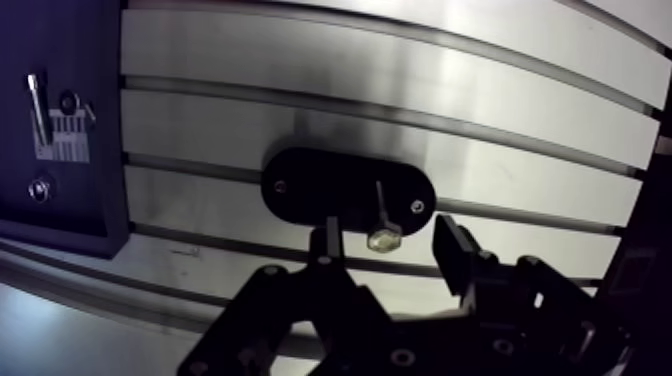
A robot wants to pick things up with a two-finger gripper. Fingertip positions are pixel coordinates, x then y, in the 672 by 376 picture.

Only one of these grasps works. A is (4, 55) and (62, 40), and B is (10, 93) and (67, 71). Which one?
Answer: B

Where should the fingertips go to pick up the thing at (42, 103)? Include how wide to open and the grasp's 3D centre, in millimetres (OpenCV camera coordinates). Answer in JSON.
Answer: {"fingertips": [[16, 87], [61, 81]], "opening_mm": 45, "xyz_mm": [-187, -71, 195]}

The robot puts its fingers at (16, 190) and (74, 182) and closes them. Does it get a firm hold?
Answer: Yes

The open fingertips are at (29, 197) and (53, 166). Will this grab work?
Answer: Yes

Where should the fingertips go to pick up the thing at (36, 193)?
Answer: [[31, 174], [58, 200]]

